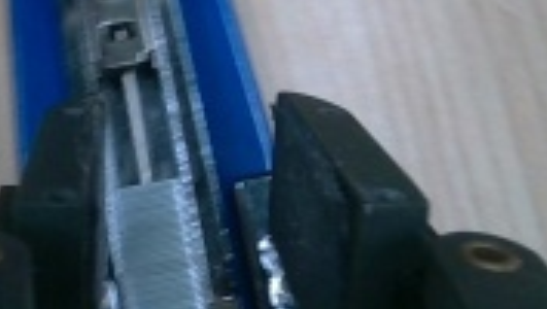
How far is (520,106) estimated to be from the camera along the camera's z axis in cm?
16.6

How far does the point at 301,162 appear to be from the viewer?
9.1 cm

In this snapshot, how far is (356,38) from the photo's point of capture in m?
0.165

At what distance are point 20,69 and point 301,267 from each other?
8.5cm

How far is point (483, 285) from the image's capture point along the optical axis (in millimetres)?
71

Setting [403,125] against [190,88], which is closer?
[190,88]

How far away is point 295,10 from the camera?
0.543 ft

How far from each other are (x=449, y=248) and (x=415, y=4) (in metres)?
0.105

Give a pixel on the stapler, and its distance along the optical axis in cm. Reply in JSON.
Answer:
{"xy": [186, 57], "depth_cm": 13.9}

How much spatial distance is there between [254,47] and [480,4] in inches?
2.15

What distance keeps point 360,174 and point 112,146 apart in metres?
0.065

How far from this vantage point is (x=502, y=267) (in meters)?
0.074

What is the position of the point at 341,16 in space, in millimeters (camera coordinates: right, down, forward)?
(16, -33, 166)

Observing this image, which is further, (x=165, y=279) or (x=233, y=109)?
(x=233, y=109)

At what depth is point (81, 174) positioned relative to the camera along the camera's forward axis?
7.8cm

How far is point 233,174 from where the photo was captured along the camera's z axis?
13.9 centimetres

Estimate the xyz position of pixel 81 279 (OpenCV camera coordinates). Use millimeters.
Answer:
(-22, 14, 75)

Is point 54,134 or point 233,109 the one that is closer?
point 54,134
